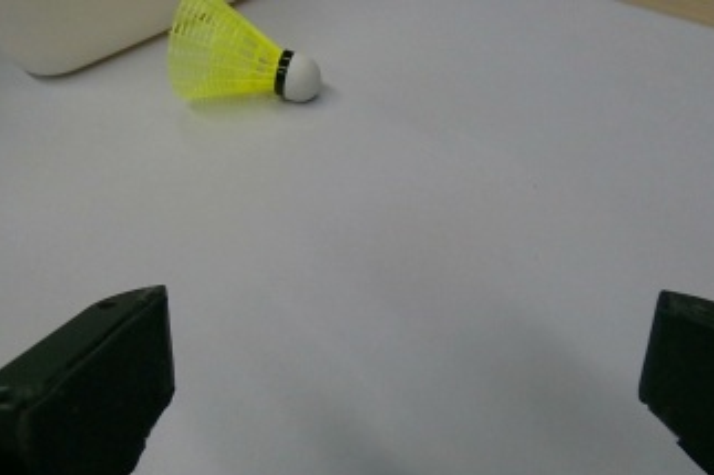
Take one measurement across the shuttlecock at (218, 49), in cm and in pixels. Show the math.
True size ~ 6.8 cm
Opposite edges: (169, 48), (290, 51)
Size in the image = sqrt((290 - 169)**2 + (51 - 48)**2) = 121 px
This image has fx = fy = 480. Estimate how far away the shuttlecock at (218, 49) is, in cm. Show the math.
Depth = focal length * true size / size in the image = 480 * 6.8 / 121 = 27.0 cm
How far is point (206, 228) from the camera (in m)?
0.23
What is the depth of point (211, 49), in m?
0.27
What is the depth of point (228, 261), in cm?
21.5
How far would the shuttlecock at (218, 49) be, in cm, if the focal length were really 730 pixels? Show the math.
Depth = focal length * true size / size in the image = 730 * 6.8 / 121 = 41.0 cm
